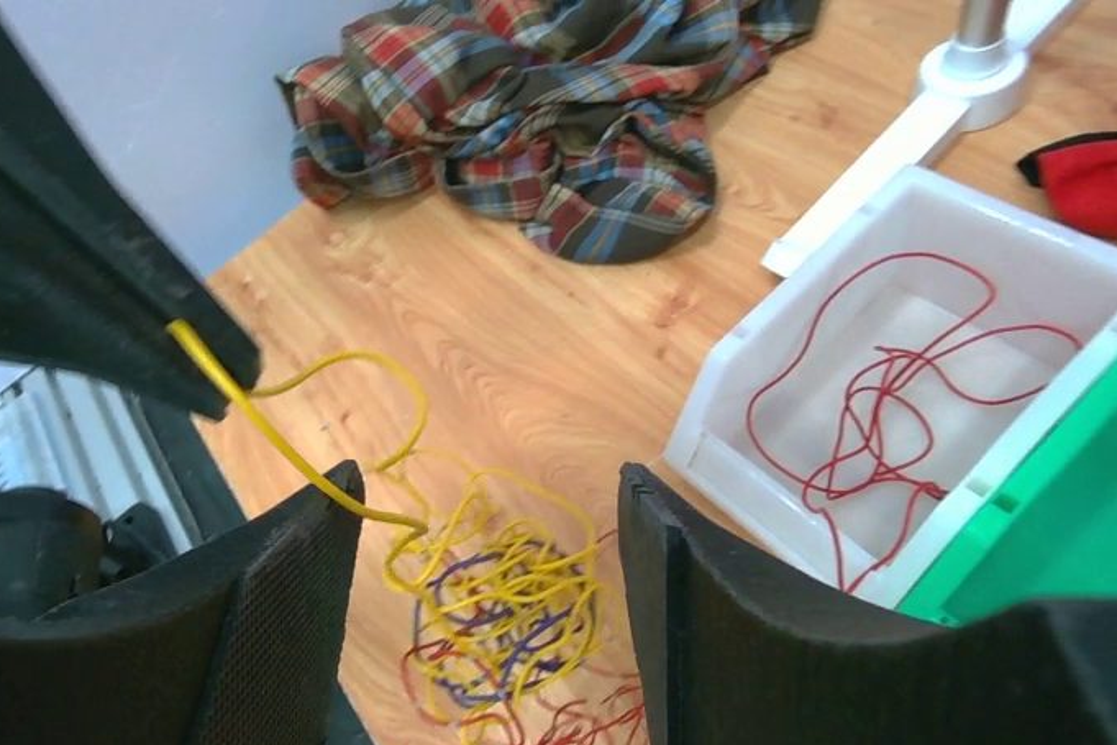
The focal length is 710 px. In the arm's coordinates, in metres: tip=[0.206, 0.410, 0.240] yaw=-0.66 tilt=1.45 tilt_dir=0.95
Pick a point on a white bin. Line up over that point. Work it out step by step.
White bin: pixel (1080, 286)
Where the gripper would land: (644, 683)
Offset right in the image ≈ 0.207 m
Offset up in the image ≈ 0.134 m
Image right, in the arm's axes = (cos(yaw), sin(yaw)) = (cos(-0.66), sin(-0.66)) = (0.790, -0.613)
Image up, in the arm's axes = (-sin(yaw), cos(yaw)) = (0.613, 0.790)
Move = offset right × image right + offset up × image up = 0.207 × (0.790, -0.613) + 0.134 × (0.613, 0.790) = (0.246, -0.021) m
New position = tip + move = (0.206, 0.410) + (0.246, -0.021) = (0.452, 0.389) m
Distance to move = √(0.246² + (-0.021)²) = 0.247 m
Lined up before the move (within 0.02 m)? 0.247 ≥ 0.02, so no
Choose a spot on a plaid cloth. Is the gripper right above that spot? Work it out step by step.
Plaid cloth: pixel (528, 102)
Where the gripper would land: (644, 683)
Offset right in the image ≈ -0.033 m
Offset up in the image ≈ 0.346 m
Image right, in the arm's axes = (cos(yaw), sin(yaw)) = (cos(-0.66), sin(-0.66)) = (0.790, -0.613)
Image up, in the arm's axes = (-sin(yaw), cos(yaw)) = (0.613, 0.790)
Move = offset right × image right + offset up × image up = -0.033 × (0.790, -0.613) + 0.346 × (0.613, 0.790) = (0.186, 0.294) m
New position = tip + move = (0.206, 0.410) + (0.186, 0.294) = (0.392, 0.704) m
Distance to move = √(0.186² + 0.294²) = 0.348 m
Lined up (within 0.02 m)? 0.348 ≥ 0.02, so no
